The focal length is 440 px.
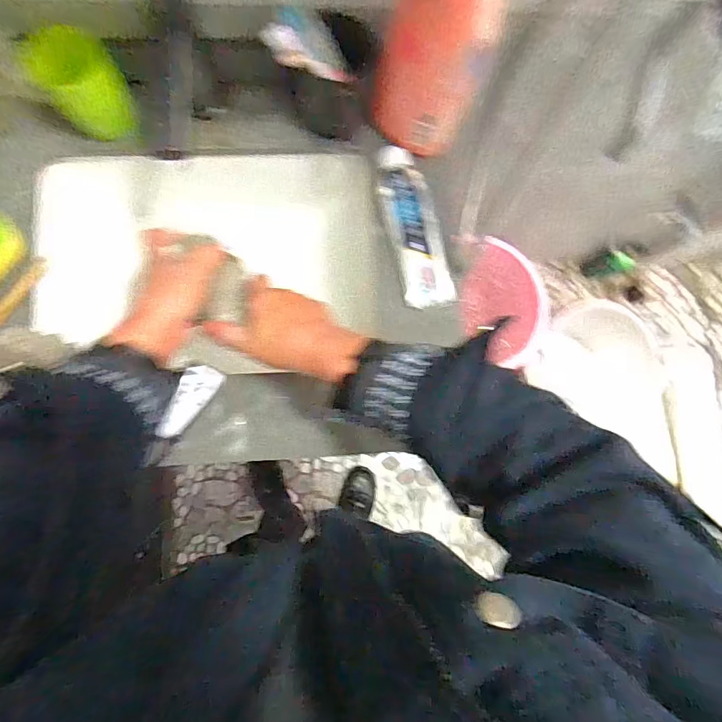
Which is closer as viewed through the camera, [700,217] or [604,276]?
[700,217]

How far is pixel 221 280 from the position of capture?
0.41m

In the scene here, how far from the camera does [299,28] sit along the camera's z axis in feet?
1.50

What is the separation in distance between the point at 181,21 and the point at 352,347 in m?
0.39

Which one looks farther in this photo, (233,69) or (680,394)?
(680,394)

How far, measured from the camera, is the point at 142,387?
12.99 inches

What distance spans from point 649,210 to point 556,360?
0.46 meters

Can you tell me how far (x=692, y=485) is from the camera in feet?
4.16

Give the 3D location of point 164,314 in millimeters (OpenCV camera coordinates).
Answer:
(-163, -39, 368)

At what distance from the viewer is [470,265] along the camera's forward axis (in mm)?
1041

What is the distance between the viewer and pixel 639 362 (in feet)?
3.67

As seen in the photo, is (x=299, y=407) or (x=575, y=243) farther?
(x=575, y=243)

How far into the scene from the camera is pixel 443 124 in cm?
49.2

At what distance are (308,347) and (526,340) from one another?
0.84 m

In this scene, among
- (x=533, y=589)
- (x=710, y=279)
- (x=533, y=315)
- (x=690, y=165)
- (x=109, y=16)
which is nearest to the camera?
(x=533, y=589)

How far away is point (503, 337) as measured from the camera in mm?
1093

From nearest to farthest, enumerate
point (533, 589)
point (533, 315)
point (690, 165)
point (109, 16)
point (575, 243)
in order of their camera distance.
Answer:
1. point (533, 589)
2. point (109, 16)
3. point (690, 165)
4. point (533, 315)
5. point (575, 243)

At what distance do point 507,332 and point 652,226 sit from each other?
384mm

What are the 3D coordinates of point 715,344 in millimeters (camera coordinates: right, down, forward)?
(1031, -49, 1292)

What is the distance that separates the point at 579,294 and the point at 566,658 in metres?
1.28

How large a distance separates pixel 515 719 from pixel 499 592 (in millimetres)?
50

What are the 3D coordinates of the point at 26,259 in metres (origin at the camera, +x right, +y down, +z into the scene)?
(-0.373, -0.113, 0.496)

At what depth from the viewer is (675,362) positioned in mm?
1271
